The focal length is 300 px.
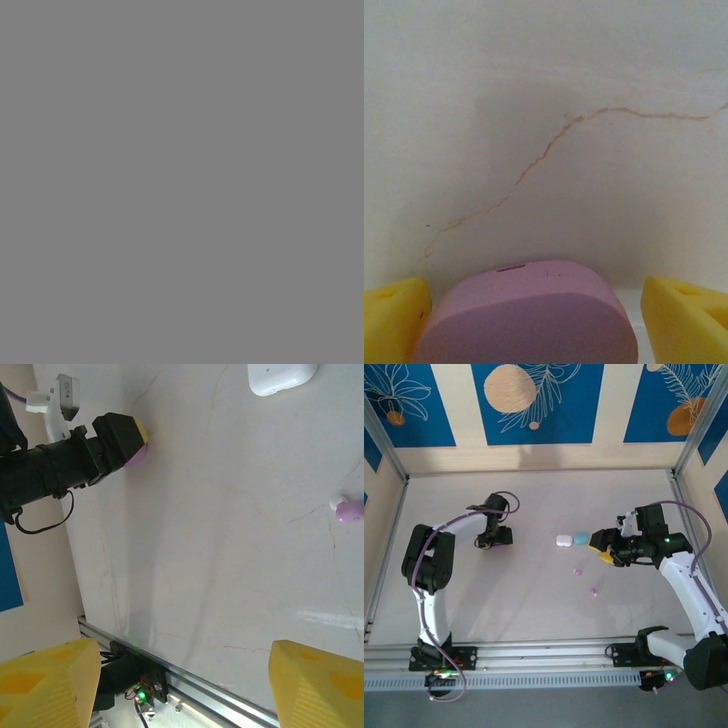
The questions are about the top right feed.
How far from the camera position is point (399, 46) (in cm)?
7.9

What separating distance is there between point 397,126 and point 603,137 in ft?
0.197

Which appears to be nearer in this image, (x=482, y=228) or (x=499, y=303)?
(x=499, y=303)

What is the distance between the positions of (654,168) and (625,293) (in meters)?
0.042

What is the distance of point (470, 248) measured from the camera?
93 mm

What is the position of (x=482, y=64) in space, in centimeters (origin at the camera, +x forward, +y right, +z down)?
(8.2, -1.8, -3.3)

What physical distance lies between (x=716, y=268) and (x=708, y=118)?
49 millimetres

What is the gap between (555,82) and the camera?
0.084m

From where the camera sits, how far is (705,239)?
9.8 centimetres

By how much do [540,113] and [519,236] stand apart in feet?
0.124

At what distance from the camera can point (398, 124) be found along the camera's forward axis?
0.274ft

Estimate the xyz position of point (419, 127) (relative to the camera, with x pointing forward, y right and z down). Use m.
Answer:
(0.084, -0.037, -0.016)

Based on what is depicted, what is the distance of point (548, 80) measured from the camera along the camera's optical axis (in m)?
0.084

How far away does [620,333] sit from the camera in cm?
7.4

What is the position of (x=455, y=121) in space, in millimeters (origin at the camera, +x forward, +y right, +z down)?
(85, -26, -18)

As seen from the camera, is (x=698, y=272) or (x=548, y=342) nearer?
(x=548, y=342)

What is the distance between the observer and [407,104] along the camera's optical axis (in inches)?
3.26

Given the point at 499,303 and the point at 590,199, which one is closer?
the point at 499,303

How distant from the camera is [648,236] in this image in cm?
9.6

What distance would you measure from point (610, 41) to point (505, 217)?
0.059m

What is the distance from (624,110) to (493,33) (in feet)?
0.140
